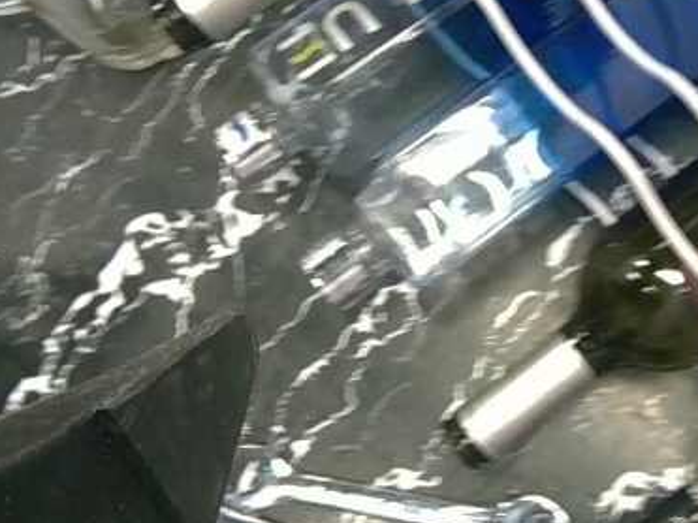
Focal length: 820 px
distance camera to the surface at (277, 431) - 0.43 metres
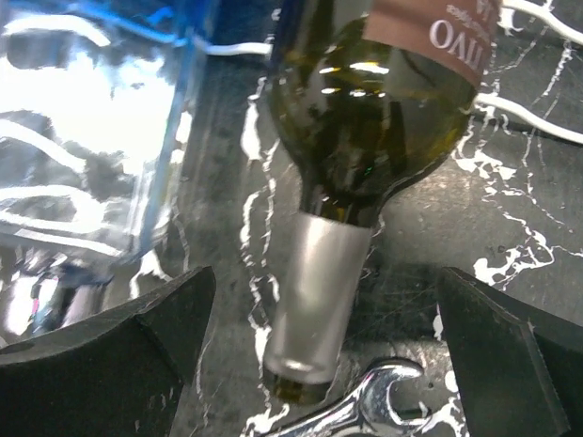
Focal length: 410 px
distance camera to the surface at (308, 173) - 0.14 metres
